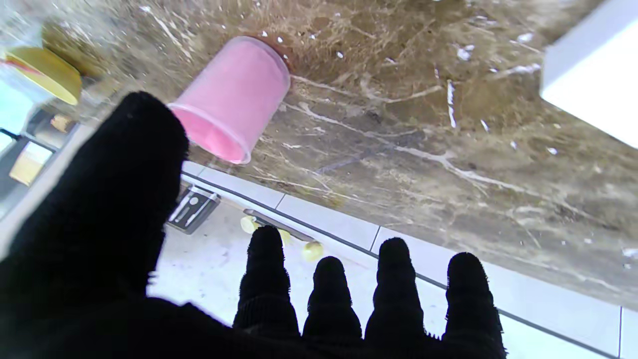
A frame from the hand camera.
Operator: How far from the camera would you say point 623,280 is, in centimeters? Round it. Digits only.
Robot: 29
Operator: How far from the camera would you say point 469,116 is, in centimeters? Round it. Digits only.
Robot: 19
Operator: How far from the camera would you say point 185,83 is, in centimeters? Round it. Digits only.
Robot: 31
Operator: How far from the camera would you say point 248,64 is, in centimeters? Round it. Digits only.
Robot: 20
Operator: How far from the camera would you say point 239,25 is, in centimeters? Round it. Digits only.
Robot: 20
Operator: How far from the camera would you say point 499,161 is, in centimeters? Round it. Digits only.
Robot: 21
